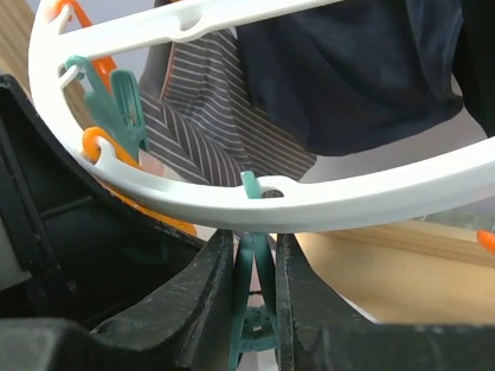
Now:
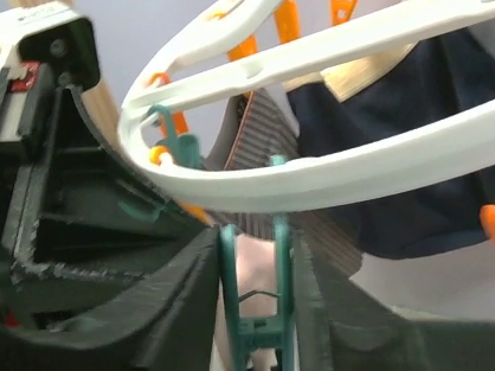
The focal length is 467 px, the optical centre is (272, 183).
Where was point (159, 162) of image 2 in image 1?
[97, 150]
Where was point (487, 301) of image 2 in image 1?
hidden
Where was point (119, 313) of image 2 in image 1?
on the gripper
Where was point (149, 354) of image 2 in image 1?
on the gripper
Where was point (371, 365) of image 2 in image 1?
on the gripper
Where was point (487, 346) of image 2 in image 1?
on the gripper
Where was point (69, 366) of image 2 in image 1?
on the gripper
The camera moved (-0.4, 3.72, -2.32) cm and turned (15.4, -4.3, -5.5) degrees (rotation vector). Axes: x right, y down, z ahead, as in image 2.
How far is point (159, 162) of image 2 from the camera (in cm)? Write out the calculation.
Match in image 1: (97, 150)
Lens distortion: small
Without the rotation = (97, 150) rotated by (-15.4, 4.3, 5.5) degrees = (132, 261)
Parallax in y = 261 - 162 = 99 px
Pixels from centre = 261 - 183 = 78 px
Depth = (focal length × move down - pixels from centre × move ahead) / parallax = (467 × 3.72 - 78 × (-2.32)) / 99 = (1737.24 - (-180.96)) / 99 = 1918.2 / 99 = 19.4 cm
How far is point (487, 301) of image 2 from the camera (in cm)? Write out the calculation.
Match in image 1: hidden, so can't triangulate
Estimated depth ≈ 56.3 cm
